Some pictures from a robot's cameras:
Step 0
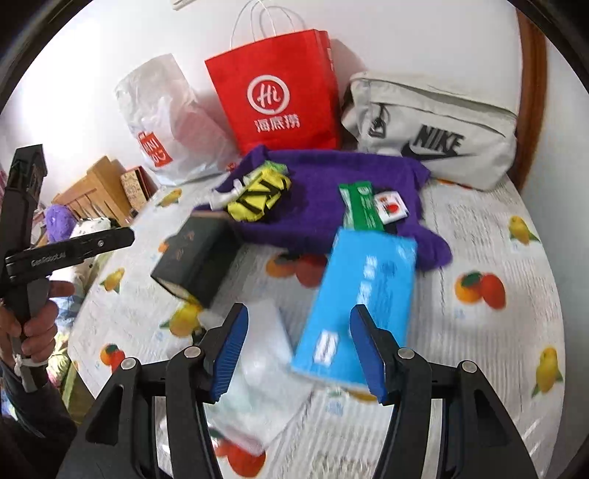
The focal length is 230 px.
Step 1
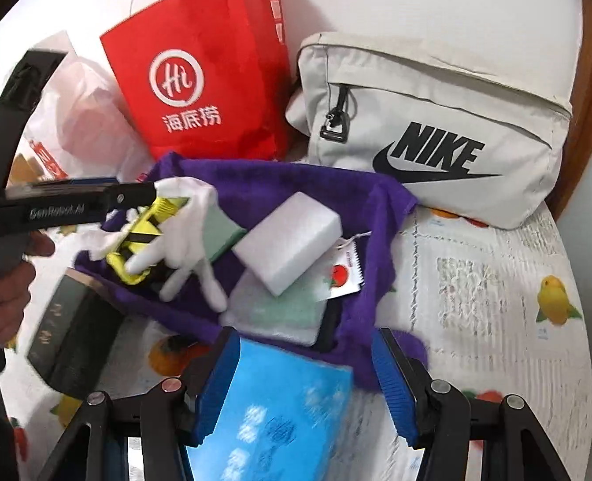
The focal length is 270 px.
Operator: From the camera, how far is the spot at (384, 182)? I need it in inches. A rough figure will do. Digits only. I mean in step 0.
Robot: 14
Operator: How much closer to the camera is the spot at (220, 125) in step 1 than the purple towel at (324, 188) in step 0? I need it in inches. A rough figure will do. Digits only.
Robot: 2
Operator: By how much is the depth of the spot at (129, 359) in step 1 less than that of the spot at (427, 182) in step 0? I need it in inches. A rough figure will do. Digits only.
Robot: 5
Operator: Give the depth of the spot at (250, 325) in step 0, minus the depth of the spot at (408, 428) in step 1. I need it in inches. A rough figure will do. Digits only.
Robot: 6
